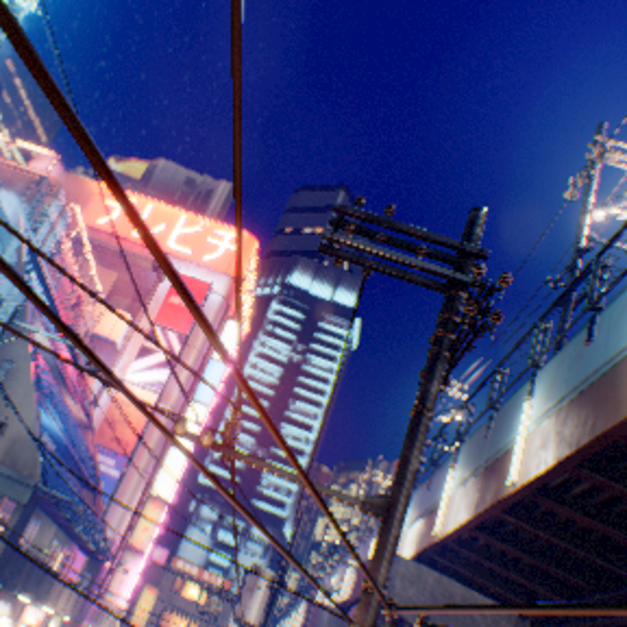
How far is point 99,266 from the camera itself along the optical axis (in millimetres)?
47851

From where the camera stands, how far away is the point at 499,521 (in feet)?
55.4

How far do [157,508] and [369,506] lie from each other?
39.9 m

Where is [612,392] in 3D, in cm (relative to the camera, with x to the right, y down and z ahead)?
(427, 115, 1112)

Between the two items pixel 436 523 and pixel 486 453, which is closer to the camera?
pixel 486 453

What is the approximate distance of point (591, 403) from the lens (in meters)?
11.8

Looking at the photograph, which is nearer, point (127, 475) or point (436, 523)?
point (436, 523)

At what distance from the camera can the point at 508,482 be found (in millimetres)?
13931

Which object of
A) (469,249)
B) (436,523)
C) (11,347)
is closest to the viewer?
(469,249)

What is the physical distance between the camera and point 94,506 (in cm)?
3810

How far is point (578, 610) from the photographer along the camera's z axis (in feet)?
8.39

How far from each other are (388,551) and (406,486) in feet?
2.12

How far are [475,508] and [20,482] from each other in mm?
13925

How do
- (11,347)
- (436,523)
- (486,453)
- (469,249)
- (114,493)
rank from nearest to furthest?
(469,249)
(486,453)
(436,523)
(11,347)
(114,493)

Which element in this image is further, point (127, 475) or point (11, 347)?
point (127, 475)

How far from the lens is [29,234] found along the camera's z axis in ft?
91.1

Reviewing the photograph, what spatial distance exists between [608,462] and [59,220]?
26.1 m

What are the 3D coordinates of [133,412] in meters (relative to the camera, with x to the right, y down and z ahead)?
(-11.81, 6.39, 43.85)

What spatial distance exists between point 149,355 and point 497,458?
110ft

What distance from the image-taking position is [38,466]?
852 inches

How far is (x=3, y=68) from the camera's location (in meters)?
72.8

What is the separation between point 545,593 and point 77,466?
77.2 feet

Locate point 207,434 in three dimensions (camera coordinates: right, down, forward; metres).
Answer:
(-1.07, 1.18, 6.74)
